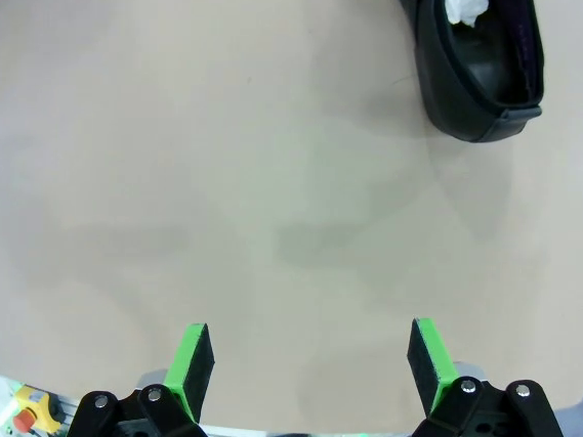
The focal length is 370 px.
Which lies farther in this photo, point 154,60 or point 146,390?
point 154,60

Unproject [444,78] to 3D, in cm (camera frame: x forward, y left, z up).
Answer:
(20.2, -9.2, 8.6)

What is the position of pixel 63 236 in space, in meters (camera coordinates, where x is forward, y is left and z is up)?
(0.319, 0.225, -0.017)

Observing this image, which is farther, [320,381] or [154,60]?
[320,381]

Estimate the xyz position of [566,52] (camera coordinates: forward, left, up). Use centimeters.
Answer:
(23.8, -23.8, 14.7)

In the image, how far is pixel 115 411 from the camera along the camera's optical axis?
0.279 feet

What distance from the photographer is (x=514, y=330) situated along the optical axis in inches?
11.59

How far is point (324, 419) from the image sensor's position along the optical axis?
33.2cm

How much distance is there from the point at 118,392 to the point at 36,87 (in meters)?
0.333

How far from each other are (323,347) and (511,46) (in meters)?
0.282

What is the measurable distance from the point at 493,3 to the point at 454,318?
0.845ft

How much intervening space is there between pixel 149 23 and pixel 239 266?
0.223m

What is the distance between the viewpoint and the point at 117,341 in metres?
0.337

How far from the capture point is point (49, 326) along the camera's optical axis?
0.345 metres

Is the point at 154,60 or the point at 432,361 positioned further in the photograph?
the point at 154,60

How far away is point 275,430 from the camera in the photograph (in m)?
0.341

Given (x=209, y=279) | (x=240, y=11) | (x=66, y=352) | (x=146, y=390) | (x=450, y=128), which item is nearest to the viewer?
(x=146, y=390)

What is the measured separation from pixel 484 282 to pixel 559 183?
11.2 centimetres

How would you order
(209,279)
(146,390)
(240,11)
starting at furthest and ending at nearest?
(209,279), (240,11), (146,390)

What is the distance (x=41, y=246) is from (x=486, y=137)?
0.406 meters

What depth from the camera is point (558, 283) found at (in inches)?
11.06

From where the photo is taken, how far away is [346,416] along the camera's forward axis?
0.329 m

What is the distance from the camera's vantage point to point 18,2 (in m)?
0.272
